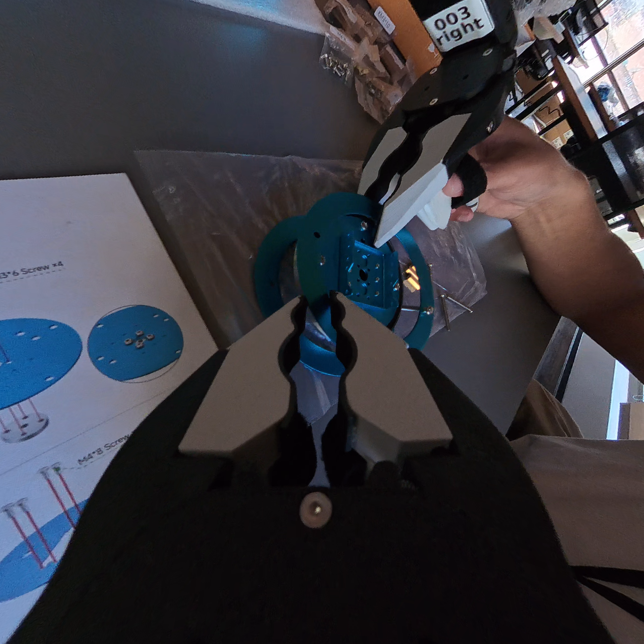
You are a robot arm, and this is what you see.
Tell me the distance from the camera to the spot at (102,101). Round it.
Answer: Around 6 in.
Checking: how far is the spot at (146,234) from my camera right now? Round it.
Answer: I'd estimate 5 in.
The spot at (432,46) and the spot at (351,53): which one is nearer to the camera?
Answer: The spot at (351,53) is closer.
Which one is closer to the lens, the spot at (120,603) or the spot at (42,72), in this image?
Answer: The spot at (120,603) is in front.
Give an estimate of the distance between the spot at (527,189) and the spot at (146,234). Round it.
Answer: About 12 in apart.
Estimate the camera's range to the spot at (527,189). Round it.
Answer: About 10 in from the camera.
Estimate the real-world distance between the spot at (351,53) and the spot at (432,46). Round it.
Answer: I'd say 6 in.
